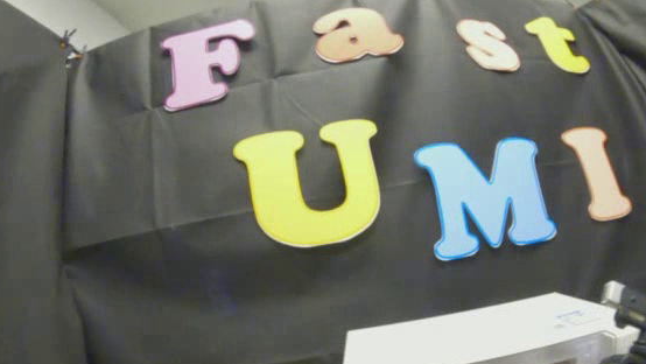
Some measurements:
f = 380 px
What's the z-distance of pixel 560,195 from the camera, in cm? 87.8 centimetres
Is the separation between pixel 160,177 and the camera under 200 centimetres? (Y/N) Y
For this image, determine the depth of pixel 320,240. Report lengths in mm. 830 millimetres
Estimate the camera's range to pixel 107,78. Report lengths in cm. 102.7 centimetres
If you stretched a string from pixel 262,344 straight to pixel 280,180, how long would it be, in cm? 43.6 centimetres
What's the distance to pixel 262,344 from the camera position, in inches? 29.0 inches
